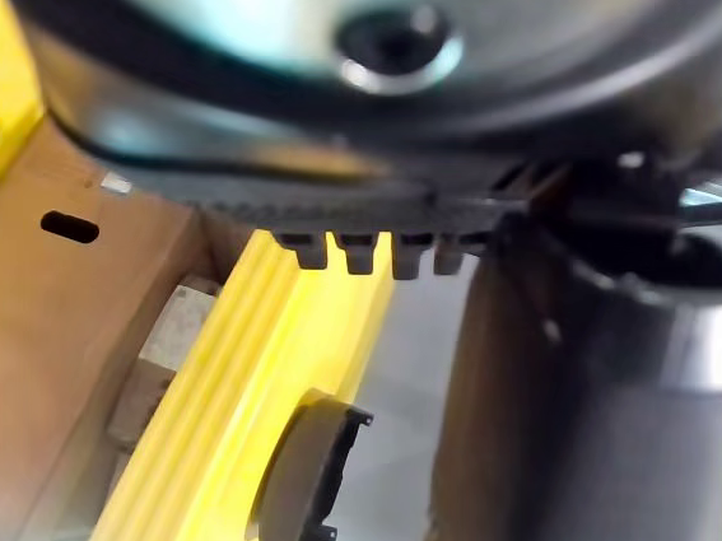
Input: Estimate the camera's range to the spot at pixel (571, 402).
Output: 42 mm.
Input: How far into the scene is the spot at pixel (154, 94), counting from the camera?
Output: 47 mm.
Input: Estimate the distance from the camera to the spot at pixel (54, 476).
Output: 382 mm.
Input: How far does the spot at pixel (560, 176) lie from the point of view of this shot?
Output: 50 mm.
Input: Find out if the spot at pixel (647, 148) is farther than 30 mm from the camera
(yes/no)
Output: Yes.
Input: Tell me the distance from the viewpoint to the spot at pixel (462, 437).
Output: 58 mm.
